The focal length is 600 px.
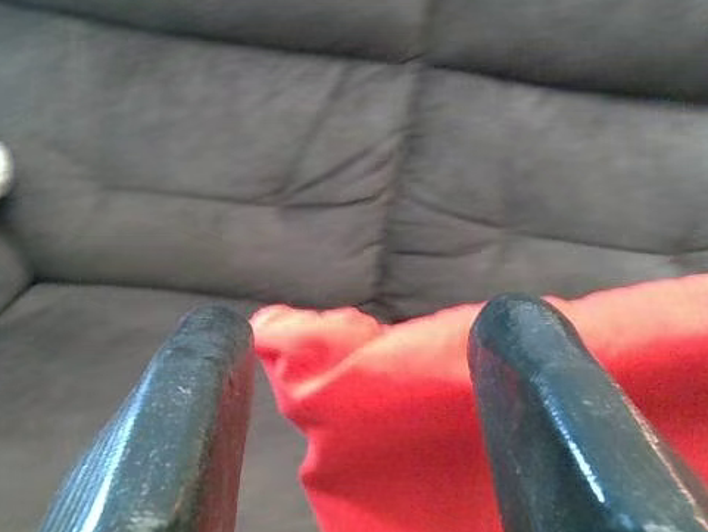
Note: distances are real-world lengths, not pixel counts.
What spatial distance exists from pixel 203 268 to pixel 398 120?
0.312 metres

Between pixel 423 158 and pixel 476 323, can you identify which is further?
pixel 423 158

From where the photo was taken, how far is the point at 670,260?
2.639 feet

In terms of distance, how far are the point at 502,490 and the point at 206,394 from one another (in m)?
0.044

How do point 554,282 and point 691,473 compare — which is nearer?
point 691,473

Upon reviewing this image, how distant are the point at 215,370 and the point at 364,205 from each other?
717 millimetres

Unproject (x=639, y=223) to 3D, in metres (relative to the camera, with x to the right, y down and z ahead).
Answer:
(0.366, -0.054, 0.790)

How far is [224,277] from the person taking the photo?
767 millimetres

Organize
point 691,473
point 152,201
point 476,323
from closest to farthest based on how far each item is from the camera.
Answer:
point 691,473, point 476,323, point 152,201

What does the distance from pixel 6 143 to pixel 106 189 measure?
123 mm

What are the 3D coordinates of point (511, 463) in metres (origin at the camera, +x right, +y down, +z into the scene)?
(0.021, 0.026, 0.079)

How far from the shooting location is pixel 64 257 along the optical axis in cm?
74.6

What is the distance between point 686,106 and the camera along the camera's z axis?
0.792 metres

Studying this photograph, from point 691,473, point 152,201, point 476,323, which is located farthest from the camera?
point 152,201

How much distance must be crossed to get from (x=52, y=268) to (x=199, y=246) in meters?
0.195

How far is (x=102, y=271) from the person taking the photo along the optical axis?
757 mm

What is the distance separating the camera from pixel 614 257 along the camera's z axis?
79.5 cm

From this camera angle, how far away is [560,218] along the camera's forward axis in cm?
78.4

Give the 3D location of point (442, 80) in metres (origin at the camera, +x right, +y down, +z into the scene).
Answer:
(0.111, -0.234, 0.777)

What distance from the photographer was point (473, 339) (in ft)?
0.326

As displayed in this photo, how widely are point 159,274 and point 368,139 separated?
319 millimetres

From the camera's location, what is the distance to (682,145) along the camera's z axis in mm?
789
